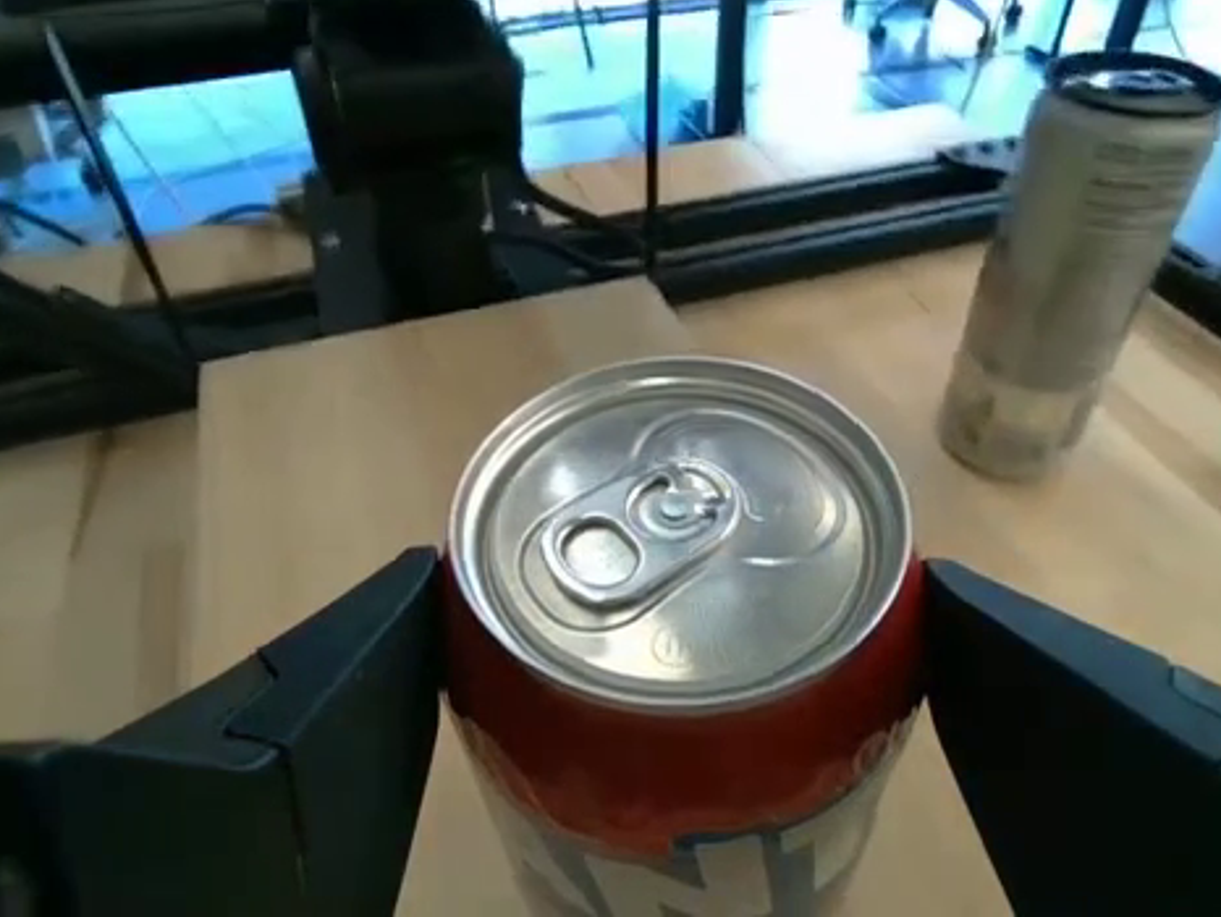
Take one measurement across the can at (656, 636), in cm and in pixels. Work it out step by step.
Physical size: about 5.4 cm
Edge pixels: (449, 636), (920, 636)
Size in the image = 920 - 449 = 471 px
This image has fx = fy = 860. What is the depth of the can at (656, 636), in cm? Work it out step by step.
Distance from the camera = focal length * physical size / size in the image = 860 * 5.4 / 471 = 9.9 cm
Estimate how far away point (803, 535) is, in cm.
10.0
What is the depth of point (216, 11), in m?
0.68
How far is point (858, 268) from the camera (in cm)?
48.8
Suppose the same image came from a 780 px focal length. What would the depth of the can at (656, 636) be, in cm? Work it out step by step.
Distance from the camera = focal length * physical size / size in the image = 780 * 5.4 / 471 = 8.9 cm
